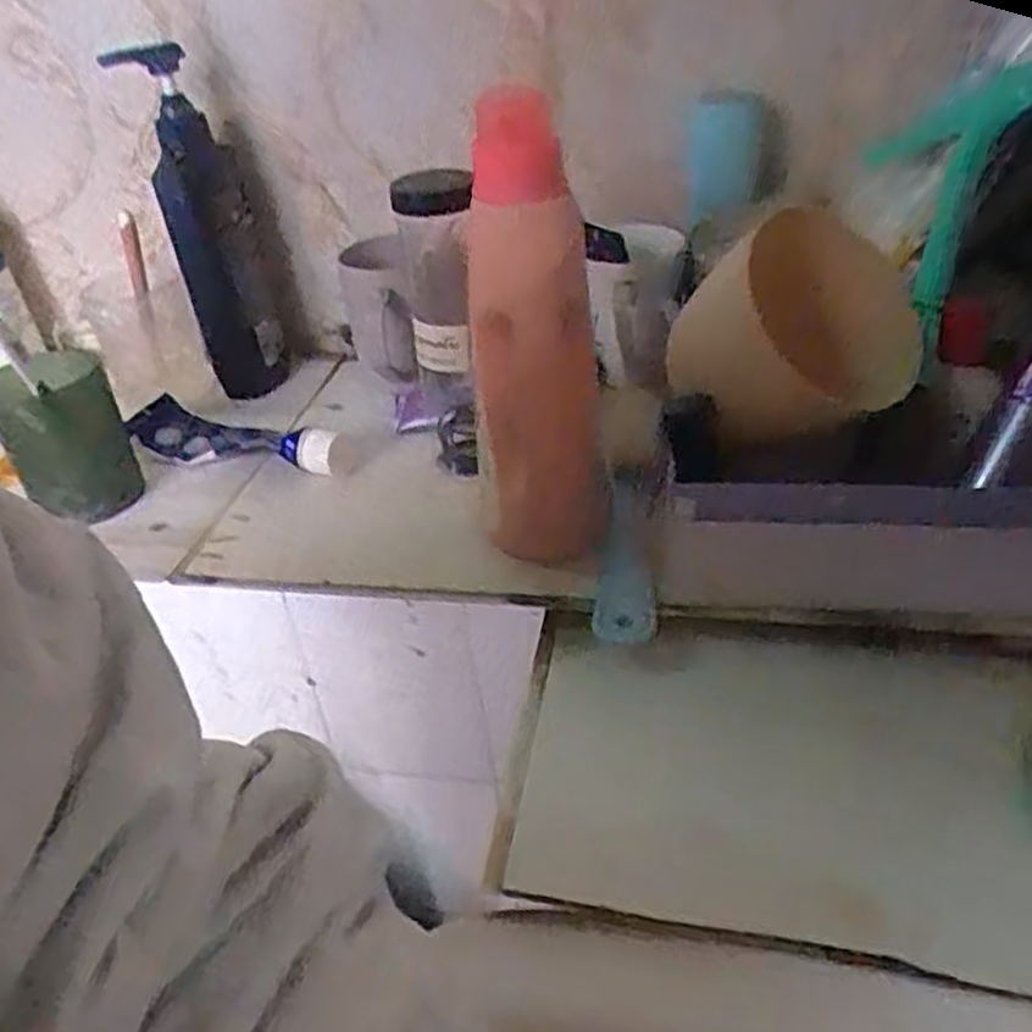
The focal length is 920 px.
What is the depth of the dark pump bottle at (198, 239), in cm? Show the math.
Endpoints: (142, 45), (271, 391)
Actual size ~ 27.4 cm
Size in pixels = sqrt((271 - 142)**2 + (391 - 45)**2) = 369 px
Distance from the camera = focal length * actual size / size in pixels = 920 * 27.4 / 369 = 68.3 cm
